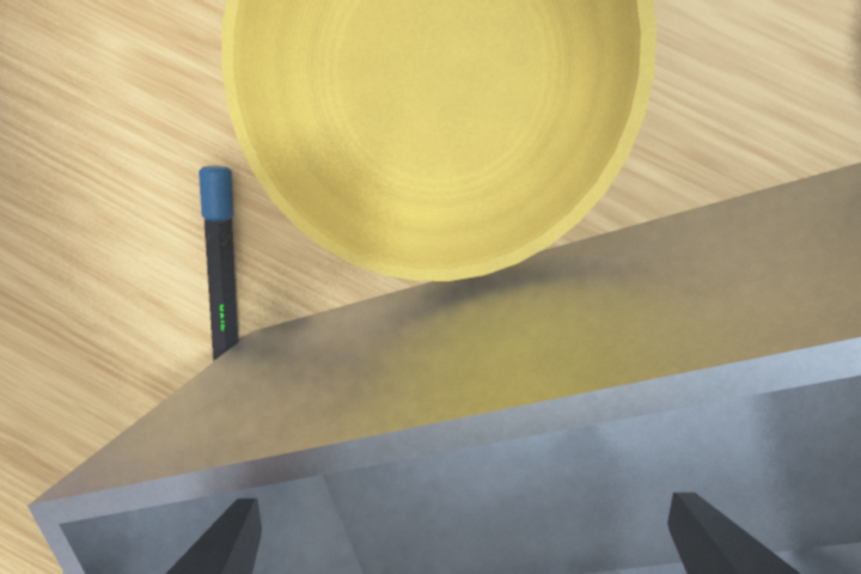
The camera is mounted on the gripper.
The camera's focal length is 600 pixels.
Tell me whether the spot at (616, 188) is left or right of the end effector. right
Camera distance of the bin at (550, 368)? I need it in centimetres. about 8.9 centimetres
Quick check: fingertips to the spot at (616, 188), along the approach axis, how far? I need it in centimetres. about 5.3 centimetres
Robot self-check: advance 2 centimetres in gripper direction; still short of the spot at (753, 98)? yes
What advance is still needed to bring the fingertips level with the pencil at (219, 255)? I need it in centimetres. about 6.7 centimetres
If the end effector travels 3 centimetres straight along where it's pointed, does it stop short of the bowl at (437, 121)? yes
